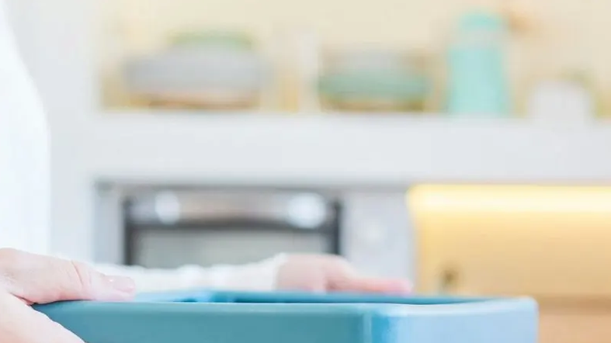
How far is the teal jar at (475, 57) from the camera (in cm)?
321.7
